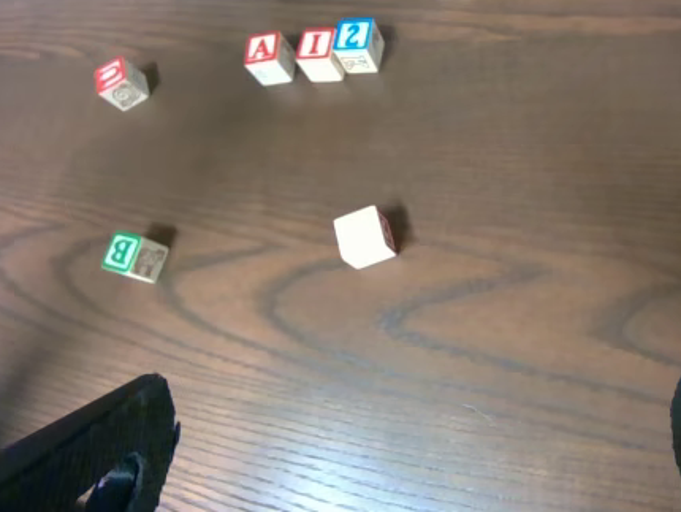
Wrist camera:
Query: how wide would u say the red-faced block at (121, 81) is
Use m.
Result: Around 0.041 m.
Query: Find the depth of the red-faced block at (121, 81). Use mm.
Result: Around 453 mm.
